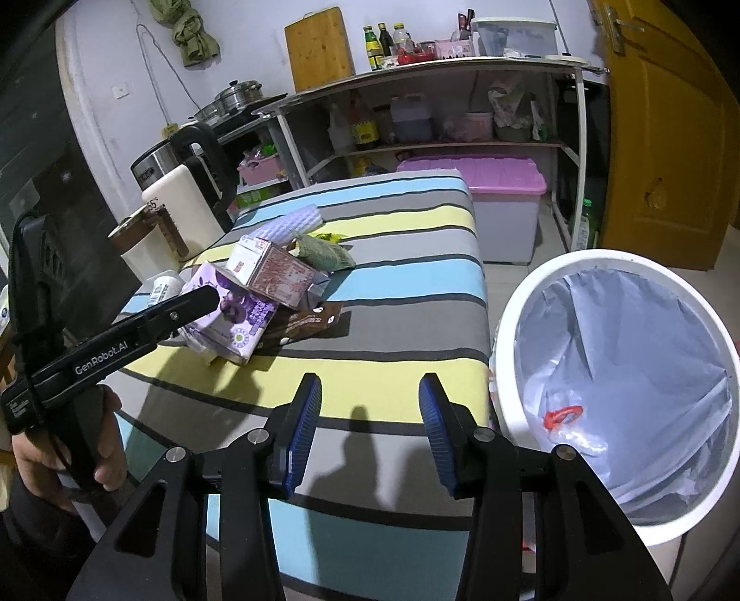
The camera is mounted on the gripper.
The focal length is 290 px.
The distance between the lens and the white bin at pixel (518, 296) is 17 cm.
From point (441, 267) to point (391, 414) it is 12 cm.
Seen from the camera, point (324, 315) lies at a depth of 19 cm.
Of point (410, 86) and point (397, 346), the one with the larger depth is point (410, 86).
Along the camera's viewing axis, point (441, 267) is 22 cm out.
The 3D distance between point (397, 346) and the white bin at pixel (518, 296) comes to 9 cm.
Comparing how far point (543, 387) and point (217, 366) are from the camera, the nearer is point (217, 366).
Point (391, 414) is at a depth of 14 cm.
